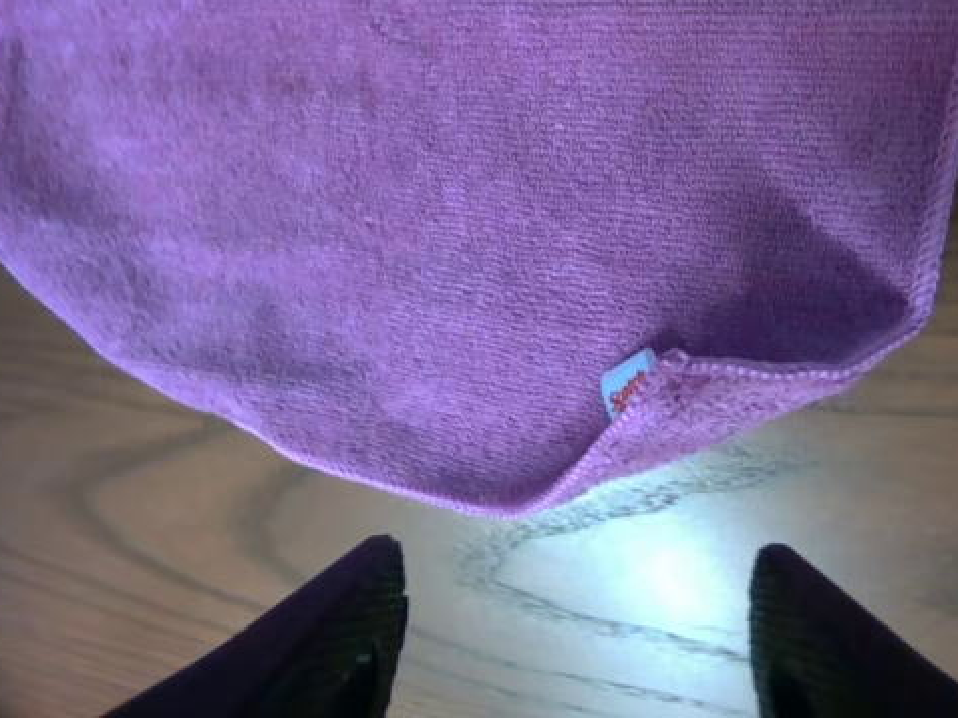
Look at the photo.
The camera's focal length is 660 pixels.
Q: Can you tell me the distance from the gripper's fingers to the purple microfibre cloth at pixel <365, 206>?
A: 136 millimeters.
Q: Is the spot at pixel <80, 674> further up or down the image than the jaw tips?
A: Down.
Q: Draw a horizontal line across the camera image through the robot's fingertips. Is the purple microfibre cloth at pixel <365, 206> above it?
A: Yes.
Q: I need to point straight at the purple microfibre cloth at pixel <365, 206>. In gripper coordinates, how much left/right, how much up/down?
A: 62 millimeters to the left / 31 millimeters up.
